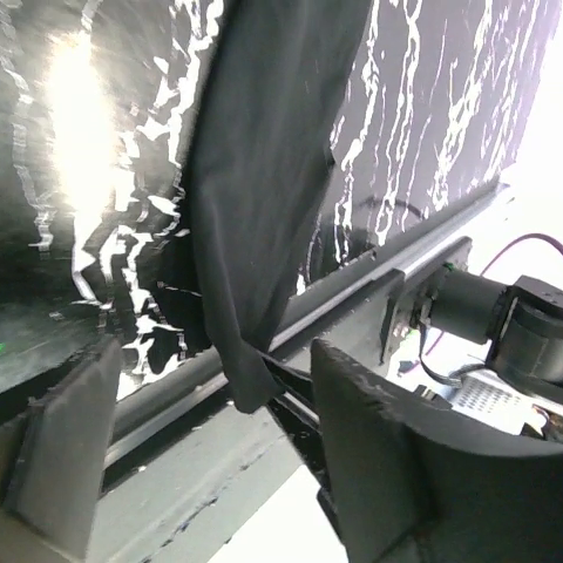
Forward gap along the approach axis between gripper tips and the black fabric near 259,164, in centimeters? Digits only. 9.3
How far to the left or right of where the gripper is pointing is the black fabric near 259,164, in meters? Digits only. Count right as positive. +0.018
